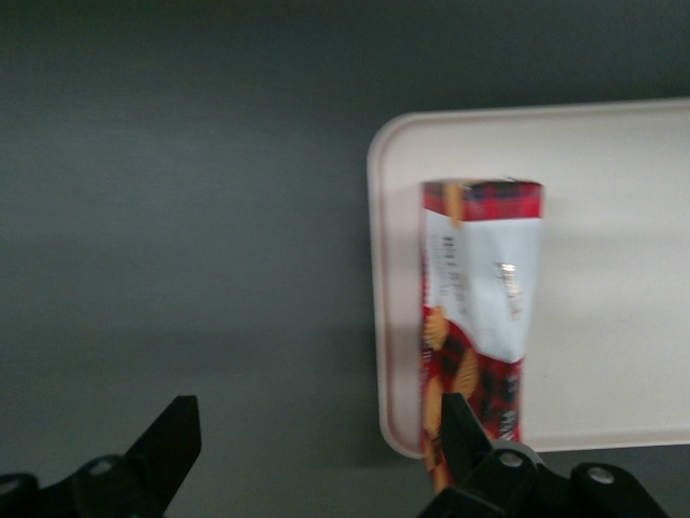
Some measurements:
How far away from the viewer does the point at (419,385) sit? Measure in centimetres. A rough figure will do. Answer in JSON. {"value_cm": 34}
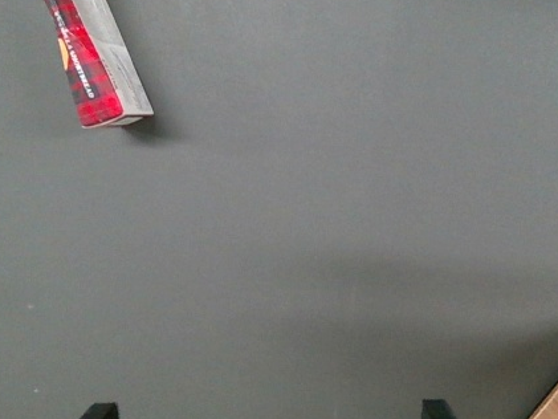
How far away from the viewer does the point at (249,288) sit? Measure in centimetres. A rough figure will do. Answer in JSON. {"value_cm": 60}
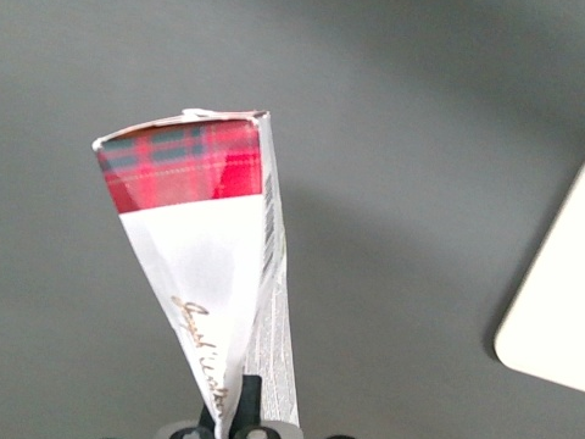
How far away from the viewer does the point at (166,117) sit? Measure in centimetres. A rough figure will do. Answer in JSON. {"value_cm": 48}
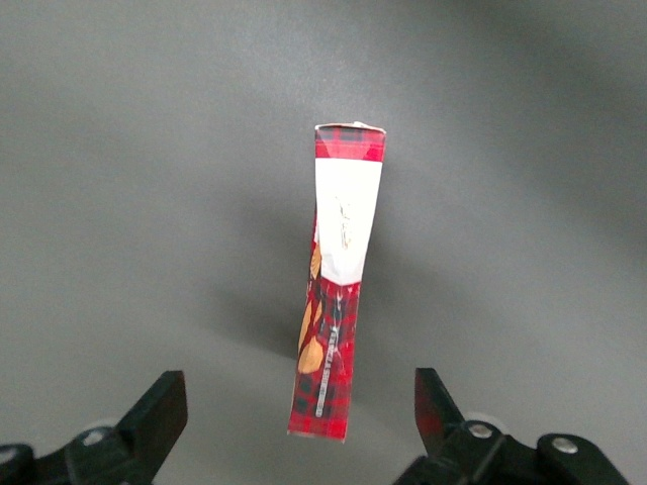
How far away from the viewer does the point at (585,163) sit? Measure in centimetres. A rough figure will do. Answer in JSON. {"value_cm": 32}
